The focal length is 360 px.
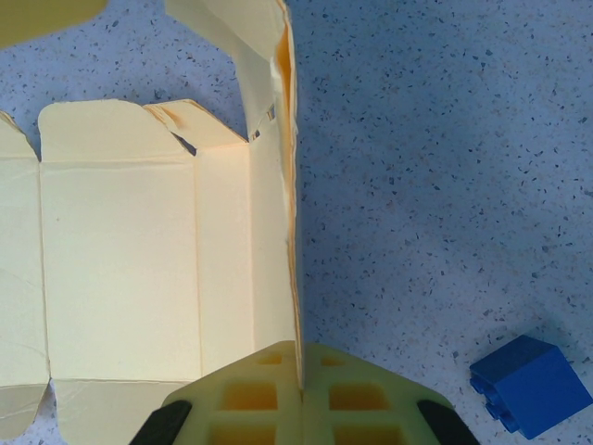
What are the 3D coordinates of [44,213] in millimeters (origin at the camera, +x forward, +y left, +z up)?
(226, 160, 8)

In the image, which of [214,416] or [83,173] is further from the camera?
[83,173]

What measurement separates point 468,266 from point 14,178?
0.289 metres

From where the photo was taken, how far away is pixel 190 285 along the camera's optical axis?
0.729ft

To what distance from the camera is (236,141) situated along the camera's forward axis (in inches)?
8.79

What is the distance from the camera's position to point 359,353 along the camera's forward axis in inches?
8.66

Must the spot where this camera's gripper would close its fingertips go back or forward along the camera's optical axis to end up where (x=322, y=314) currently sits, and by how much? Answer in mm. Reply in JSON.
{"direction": "forward", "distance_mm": 131}

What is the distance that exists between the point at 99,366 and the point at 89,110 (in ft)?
0.506

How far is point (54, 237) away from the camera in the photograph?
0.741 ft

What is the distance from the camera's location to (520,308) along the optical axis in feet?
0.708

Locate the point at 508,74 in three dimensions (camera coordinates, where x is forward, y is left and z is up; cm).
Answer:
(23.1, -13.5, 9.7)

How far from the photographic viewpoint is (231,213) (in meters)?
0.221

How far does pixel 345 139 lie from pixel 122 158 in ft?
0.459

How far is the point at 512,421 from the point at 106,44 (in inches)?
13.51

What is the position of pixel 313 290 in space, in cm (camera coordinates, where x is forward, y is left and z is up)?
(22.6, -1.0, -4.0)

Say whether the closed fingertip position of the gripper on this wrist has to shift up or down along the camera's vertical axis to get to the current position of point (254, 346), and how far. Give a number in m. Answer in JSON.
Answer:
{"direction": "down", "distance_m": 0.038}

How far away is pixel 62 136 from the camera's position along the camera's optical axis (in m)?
0.215

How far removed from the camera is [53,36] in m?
0.258

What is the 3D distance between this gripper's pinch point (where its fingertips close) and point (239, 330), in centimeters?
13.5

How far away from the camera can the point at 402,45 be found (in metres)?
0.238

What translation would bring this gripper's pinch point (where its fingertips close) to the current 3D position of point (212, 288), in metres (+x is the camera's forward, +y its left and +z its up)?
(0.129, 0.053, -0.004)

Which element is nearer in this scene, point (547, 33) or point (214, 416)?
point (214, 416)

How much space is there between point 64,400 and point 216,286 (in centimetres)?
12.0

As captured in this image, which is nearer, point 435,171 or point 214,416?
point 214,416

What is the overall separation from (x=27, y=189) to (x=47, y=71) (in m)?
0.091
